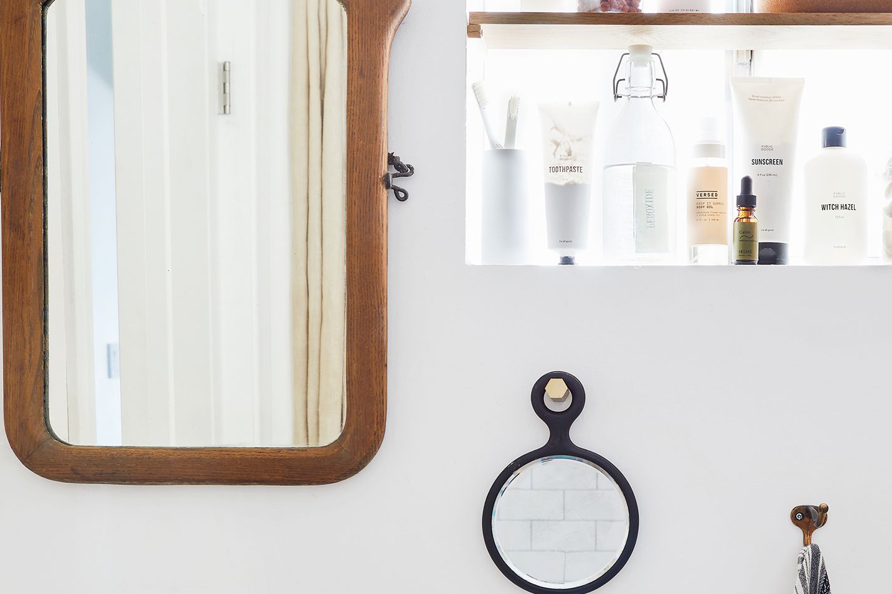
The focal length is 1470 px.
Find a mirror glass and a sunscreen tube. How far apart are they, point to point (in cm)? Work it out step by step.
Mirror glass: at (197, 205), depth: about 155.7 cm
Sunscreen tube: at (769, 153), depth: about 160.4 cm
Offset across the image: about 61.3 cm
Depth offset = 160.4 - 155.7 = 4.7 cm
Total distance = sqrt(offset across the image^2 + depth offset^2) = sqrt(61.3^2 + 4.7^2) = 61.5 cm
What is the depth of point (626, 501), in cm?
156.2
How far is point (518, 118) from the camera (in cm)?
164.6
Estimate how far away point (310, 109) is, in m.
1.549
